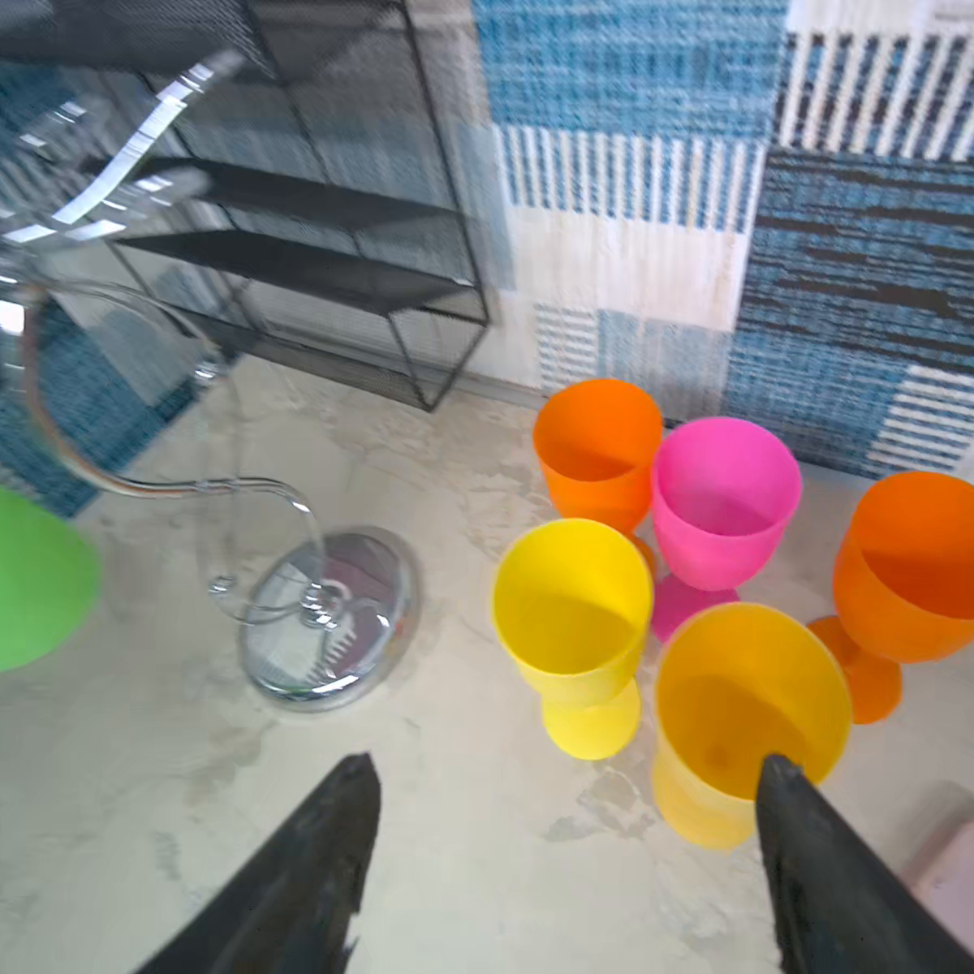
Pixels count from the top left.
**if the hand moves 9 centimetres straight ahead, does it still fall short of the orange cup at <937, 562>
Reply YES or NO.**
YES

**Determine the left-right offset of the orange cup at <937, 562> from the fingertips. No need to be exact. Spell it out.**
right twenty-one centimetres

